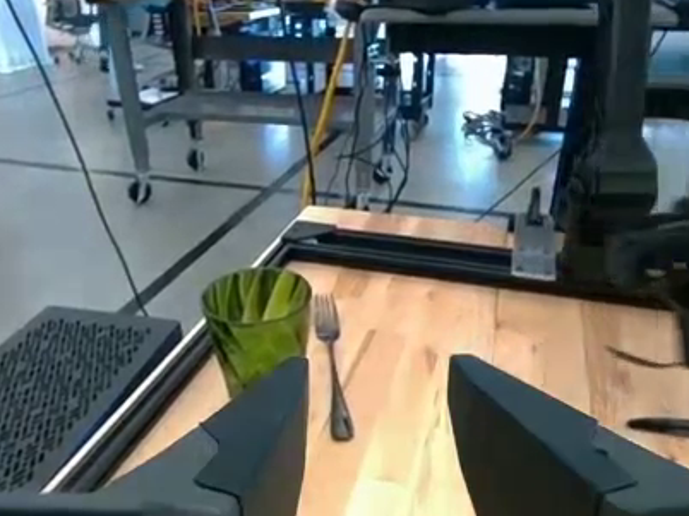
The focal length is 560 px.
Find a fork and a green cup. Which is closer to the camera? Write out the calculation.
Fork: pixel (326, 323), depth ≈ 61.4 cm
Green cup: pixel (254, 299), depth ≈ 49.1 cm
Compare the depths: 49.1 < 61.4
Answer: green cup
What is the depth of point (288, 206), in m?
2.880
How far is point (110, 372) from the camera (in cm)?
78.8
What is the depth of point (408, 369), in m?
0.550
